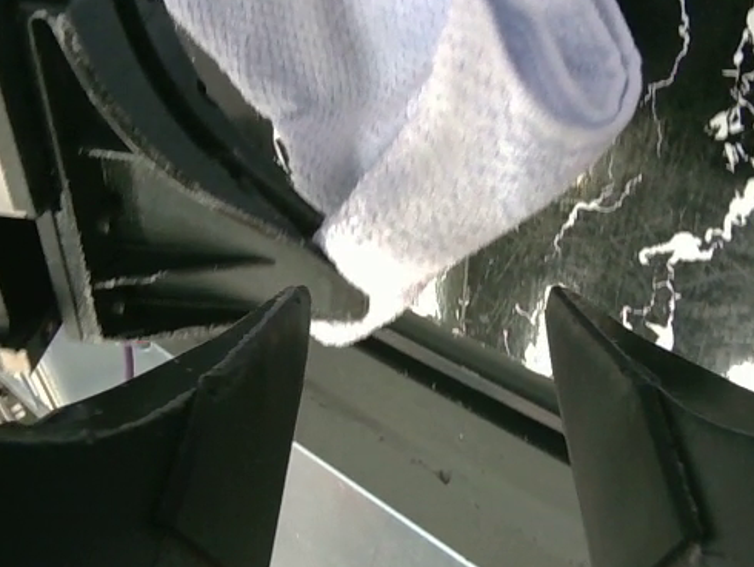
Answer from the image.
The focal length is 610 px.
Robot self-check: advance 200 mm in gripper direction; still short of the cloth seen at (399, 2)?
nope
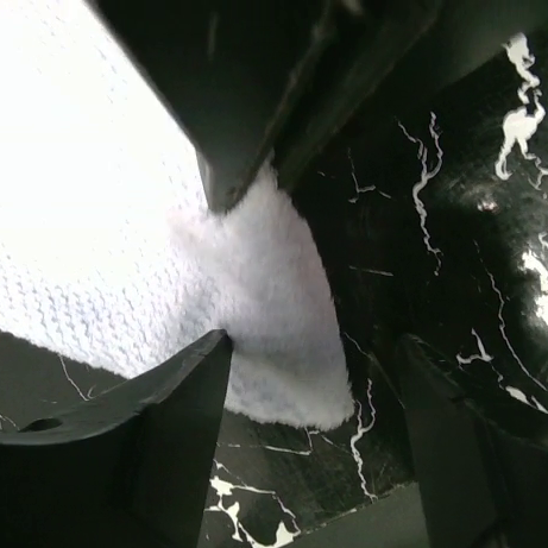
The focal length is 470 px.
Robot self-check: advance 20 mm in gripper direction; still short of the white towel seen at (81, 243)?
yep
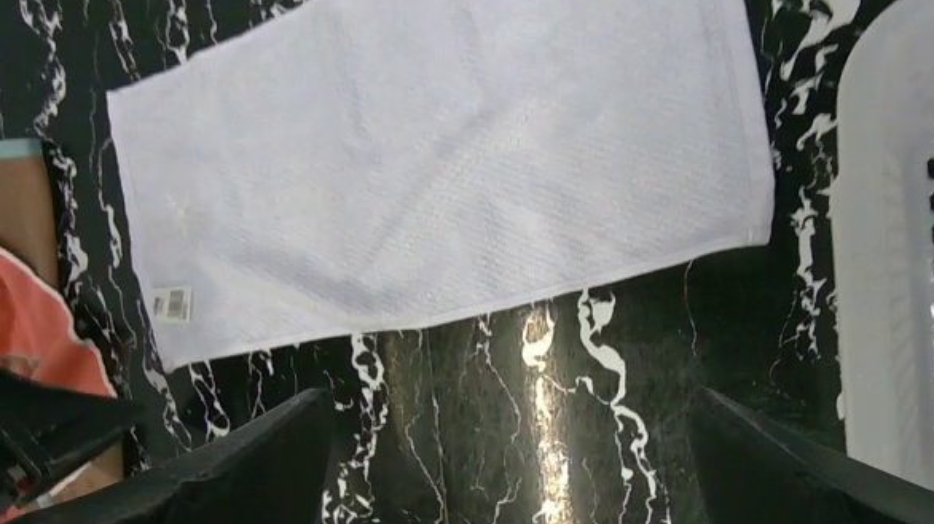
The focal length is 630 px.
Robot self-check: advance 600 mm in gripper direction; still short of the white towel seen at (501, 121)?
nope
